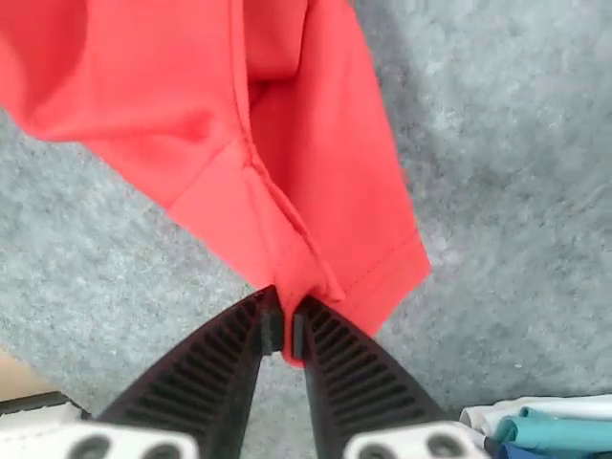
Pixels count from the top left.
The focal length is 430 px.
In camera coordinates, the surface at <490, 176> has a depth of 180 mm.
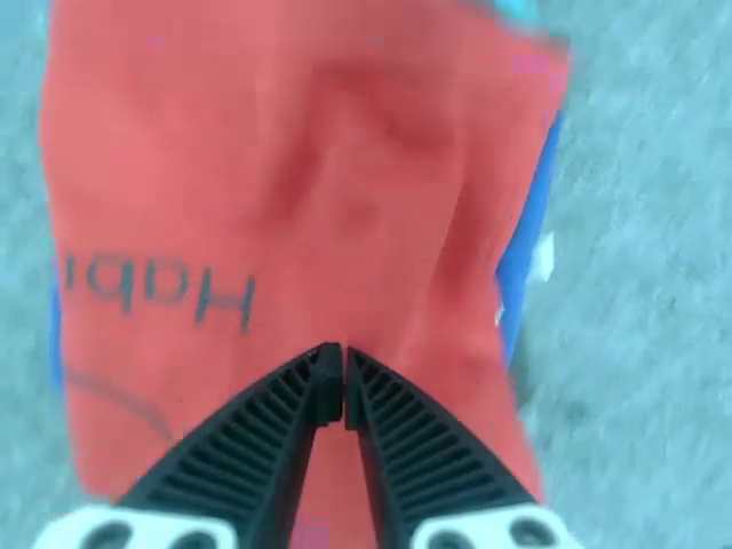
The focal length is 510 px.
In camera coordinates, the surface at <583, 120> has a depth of 219 mm.
